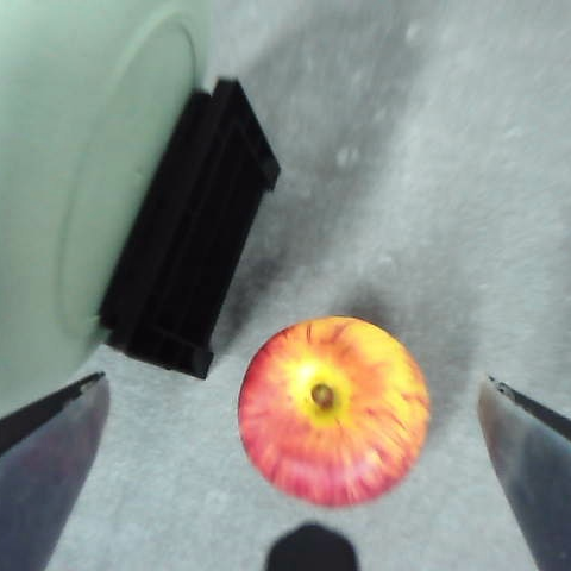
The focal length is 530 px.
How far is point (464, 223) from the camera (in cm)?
26.2
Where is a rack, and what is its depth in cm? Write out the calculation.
Pixel: (192, 232)
Endpoints: (146, 361), (243, 91)
Size in the image = sqrt((243 - 146)^2 + (361 - 91)^2) = 287 px
Actual size: about 11.9 cm
Depth = focal length * actual size / size in the image = 530 * 11.9 / 287 = 22.0 cm
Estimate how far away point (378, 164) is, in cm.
28.0
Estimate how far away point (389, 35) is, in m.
0.30
